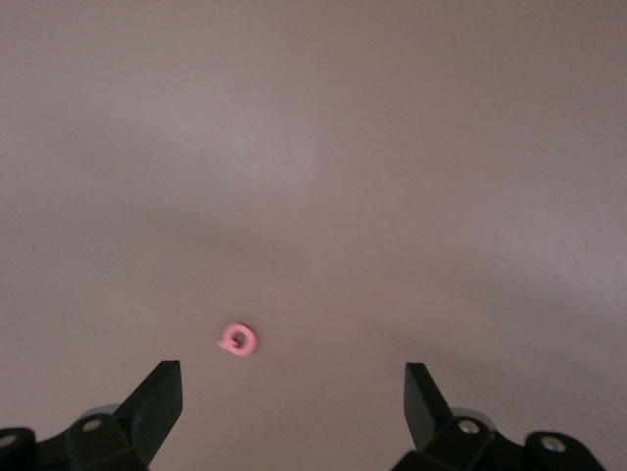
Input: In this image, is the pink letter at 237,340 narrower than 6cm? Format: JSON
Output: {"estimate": true}
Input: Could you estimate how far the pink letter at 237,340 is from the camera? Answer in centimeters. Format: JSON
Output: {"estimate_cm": 39.5}
